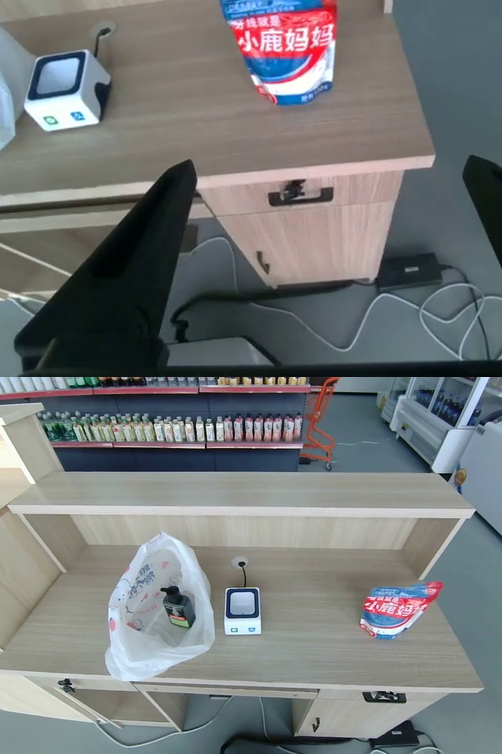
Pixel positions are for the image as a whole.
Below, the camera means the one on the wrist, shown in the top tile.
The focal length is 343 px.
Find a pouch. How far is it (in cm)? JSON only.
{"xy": [282, 47], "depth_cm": 46.9}
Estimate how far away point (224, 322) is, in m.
1.073
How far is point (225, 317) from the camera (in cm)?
108.2
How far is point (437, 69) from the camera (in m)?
1.560
